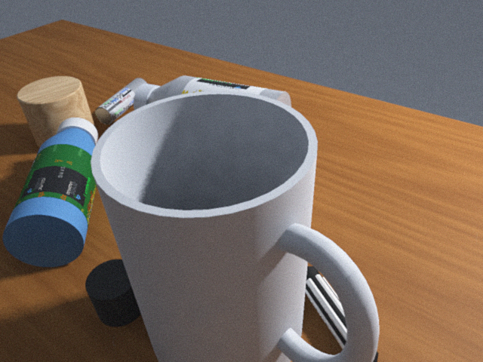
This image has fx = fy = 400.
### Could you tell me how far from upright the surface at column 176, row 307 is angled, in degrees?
0 degrees

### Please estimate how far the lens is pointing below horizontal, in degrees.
38 degrees

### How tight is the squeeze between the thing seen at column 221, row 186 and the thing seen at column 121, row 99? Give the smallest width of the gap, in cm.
19.3 centimeters

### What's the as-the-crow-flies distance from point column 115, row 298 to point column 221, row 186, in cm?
7.5 centimeters

